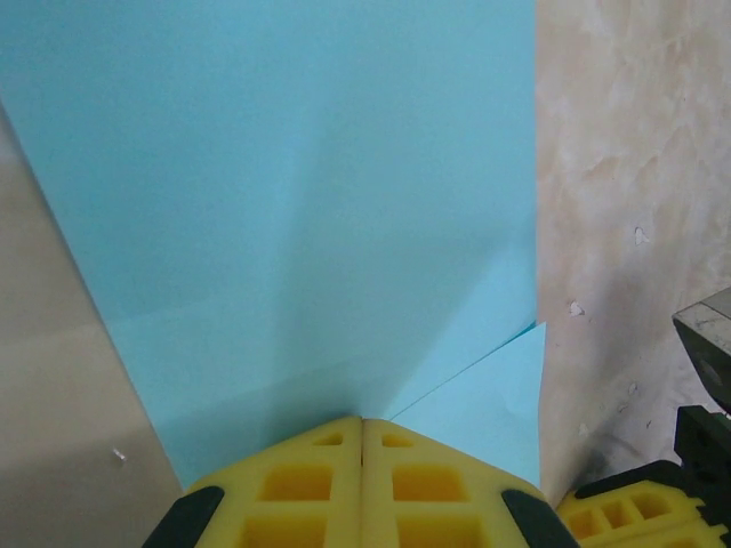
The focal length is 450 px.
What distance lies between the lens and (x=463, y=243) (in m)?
0.107

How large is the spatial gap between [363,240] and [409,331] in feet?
0.083

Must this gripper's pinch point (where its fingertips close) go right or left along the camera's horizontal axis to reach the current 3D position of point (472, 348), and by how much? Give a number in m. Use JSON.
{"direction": "right", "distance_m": 0.029}

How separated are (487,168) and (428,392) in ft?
0.182

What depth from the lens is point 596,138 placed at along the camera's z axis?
0.454ft

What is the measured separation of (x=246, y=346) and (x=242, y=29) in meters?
0.049

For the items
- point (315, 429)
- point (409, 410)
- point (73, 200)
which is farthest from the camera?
point (409, 410)

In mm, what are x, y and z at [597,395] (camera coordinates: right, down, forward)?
(95, 47, 177)

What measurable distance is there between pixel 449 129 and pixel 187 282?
0.063m

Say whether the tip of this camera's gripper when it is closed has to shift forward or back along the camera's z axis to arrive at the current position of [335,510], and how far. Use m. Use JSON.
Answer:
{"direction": "back", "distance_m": 0.035}

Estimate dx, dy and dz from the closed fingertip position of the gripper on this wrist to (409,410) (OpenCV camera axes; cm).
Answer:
(1.1, -0.3, 1.1)

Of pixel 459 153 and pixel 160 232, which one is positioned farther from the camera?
pixel 459 153

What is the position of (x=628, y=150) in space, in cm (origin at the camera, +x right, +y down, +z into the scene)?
(9.4, -4.5, 15.5)

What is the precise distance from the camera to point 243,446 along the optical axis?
0.078m

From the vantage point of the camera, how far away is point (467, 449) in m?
0.124

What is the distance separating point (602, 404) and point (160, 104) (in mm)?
192

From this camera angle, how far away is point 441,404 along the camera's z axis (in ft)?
0.369

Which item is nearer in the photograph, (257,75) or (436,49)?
(257,75)

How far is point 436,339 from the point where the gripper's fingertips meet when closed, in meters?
0.030

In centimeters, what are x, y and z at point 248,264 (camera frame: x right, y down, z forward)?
(-1.8, -0.2, 7.3)

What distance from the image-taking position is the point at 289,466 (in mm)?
72

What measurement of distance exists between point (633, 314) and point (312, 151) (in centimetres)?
16.9

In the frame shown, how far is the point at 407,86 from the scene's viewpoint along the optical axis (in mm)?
87

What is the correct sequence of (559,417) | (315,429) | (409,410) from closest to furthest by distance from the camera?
(315,429)
(409,410)
(559,417)

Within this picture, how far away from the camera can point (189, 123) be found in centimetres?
6.3

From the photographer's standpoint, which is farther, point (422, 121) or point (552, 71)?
point (552, 71)

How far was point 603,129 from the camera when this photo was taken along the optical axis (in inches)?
5.54
